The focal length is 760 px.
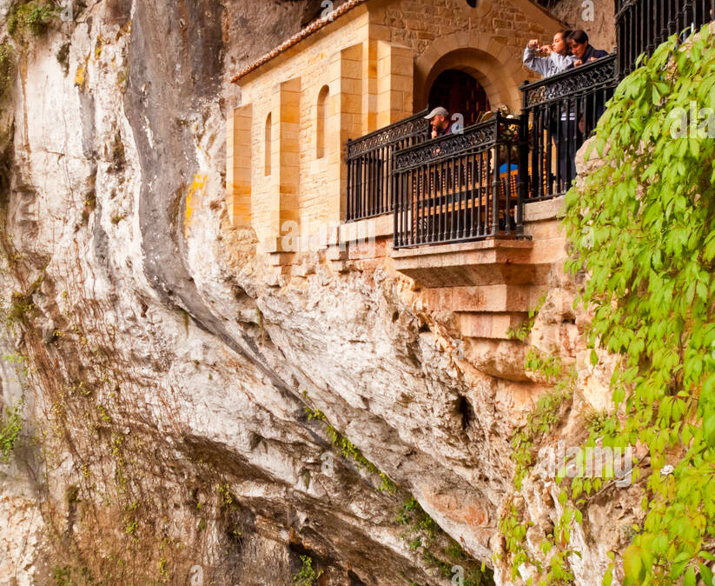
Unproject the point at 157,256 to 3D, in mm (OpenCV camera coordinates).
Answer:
(-3161, -570, 11901)

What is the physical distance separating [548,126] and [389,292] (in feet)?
8.70

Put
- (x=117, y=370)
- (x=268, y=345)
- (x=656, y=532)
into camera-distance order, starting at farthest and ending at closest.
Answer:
1. (x=117, y=370)
2. (x=268, y=345)
3. (x=656, y=532)

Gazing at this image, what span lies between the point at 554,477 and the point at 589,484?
2.30 ft

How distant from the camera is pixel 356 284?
861 centimetres

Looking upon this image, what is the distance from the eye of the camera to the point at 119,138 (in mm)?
12872

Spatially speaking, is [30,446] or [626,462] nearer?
[626,462]

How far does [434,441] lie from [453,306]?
7.30 ft

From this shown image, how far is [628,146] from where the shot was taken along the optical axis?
428cm

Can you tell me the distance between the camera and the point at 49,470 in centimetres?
1571

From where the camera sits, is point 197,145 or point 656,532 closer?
point 656,532

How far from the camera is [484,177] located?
661cm

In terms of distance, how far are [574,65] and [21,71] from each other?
12598mm

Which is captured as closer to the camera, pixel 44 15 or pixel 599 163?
pixel 599 163

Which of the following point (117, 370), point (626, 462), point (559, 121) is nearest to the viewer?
point (626, 462)

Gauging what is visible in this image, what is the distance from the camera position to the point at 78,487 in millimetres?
15511

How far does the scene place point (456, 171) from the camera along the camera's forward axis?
6.71m

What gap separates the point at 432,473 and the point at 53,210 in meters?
9.34

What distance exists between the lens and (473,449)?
8031mm

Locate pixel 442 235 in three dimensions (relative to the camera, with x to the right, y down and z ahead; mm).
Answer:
(760, -519, 6850)

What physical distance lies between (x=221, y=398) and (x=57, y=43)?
7587 mm

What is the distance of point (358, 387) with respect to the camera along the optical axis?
9.32 metres

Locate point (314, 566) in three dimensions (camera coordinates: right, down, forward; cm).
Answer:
(-78, 485, 1358)
